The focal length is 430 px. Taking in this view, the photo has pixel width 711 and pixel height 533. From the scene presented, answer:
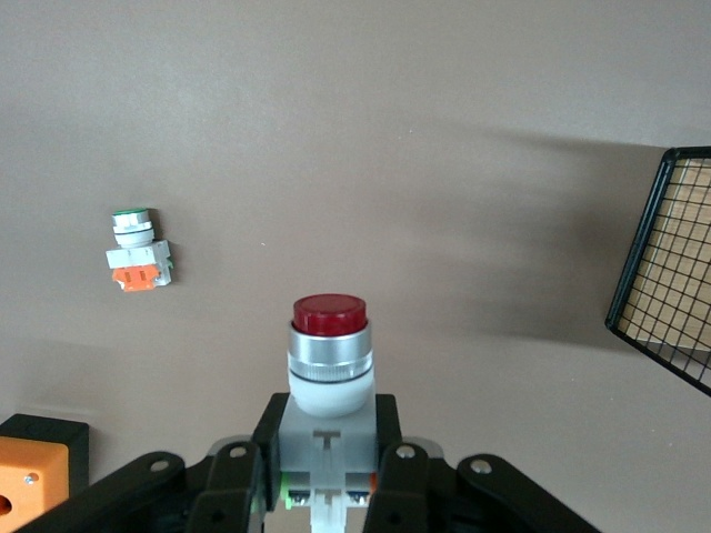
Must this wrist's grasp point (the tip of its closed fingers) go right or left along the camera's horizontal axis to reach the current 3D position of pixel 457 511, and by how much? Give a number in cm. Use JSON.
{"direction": "right", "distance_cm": 3.5}

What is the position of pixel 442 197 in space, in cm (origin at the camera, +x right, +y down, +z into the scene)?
(6.8, -6.0, 35.0)

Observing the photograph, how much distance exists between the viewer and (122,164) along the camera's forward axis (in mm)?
341

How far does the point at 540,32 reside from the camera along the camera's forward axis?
319mm

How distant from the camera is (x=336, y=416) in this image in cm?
13.7

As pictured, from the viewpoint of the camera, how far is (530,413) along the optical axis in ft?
1.324

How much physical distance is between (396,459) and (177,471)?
56 mm

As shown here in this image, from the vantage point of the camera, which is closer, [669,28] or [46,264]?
[669,28]

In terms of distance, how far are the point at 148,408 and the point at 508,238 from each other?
35.9cm

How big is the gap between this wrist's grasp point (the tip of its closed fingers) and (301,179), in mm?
229

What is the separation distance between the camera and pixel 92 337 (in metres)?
0.379

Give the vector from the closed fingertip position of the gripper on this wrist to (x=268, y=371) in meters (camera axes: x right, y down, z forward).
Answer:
(-0.072, 0.028, 0.225)

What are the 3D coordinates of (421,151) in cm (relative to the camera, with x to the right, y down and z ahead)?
(5.0, -9.5, 34.1)

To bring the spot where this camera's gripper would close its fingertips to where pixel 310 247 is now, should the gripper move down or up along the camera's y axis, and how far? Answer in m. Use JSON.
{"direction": "up", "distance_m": 0.082}

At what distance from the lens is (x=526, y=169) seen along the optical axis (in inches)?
13.59

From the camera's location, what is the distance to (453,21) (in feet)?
1.039

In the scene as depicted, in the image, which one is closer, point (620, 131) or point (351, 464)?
point (351, 464)

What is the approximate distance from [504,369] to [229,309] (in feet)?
0.829

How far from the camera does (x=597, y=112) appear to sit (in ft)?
1.097

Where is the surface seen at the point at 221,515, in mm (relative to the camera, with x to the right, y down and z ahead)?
(-28, 49, 86)

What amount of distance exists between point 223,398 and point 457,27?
36.7cm

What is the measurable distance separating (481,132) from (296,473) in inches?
11.43

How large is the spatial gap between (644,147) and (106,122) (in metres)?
0.426

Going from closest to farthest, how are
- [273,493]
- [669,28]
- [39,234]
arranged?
[273,493] < [669,28] < [39,234]

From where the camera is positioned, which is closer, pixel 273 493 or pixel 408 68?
pixel 273 493

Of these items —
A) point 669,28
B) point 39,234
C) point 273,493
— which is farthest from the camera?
point 39,234

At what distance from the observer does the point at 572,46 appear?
0.322 metres
